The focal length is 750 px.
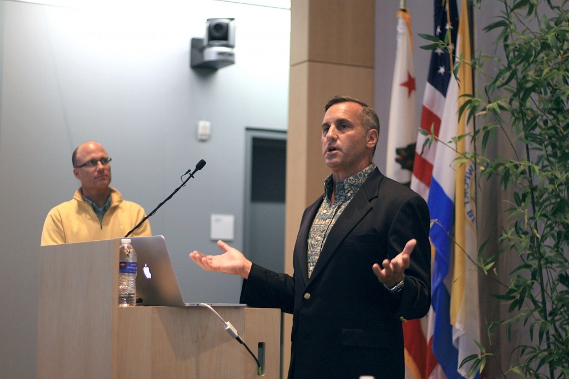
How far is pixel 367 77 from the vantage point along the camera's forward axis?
14.3 feet

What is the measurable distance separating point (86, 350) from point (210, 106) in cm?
402

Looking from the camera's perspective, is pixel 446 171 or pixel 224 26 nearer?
pixel 446 171

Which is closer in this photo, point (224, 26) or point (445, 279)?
point (445, 279)

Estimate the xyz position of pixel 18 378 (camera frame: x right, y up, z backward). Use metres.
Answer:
(-1.87, -1.33, -5.26)

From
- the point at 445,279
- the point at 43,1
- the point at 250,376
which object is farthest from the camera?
the point at 43,1

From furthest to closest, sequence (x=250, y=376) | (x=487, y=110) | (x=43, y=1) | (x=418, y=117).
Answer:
(x=43, y=1)
(x=418, y=117)
(x=487, y=110)
(x=250, y=376)

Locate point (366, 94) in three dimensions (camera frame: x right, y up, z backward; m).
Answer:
(0.48, 0.56, -4.34)

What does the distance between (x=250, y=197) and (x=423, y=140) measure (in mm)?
2925

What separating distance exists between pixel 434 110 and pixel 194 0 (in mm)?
3069

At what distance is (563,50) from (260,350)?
58.1 inches

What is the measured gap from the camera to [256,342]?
2.23 m

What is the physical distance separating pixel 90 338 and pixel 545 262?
1564 mm

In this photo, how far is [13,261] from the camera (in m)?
5.30

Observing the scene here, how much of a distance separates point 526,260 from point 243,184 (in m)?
3.39

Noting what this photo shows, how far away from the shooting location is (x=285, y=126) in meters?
6.34

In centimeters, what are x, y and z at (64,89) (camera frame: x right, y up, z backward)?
(-166, 75, -561)

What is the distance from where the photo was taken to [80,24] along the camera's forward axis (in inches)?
224

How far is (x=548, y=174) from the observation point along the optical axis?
256 cm

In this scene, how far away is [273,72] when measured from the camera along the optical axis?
6312 millimetres

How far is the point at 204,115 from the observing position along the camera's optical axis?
604cm

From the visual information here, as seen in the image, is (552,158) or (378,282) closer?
(378,282)

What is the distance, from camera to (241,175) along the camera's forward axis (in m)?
6.14
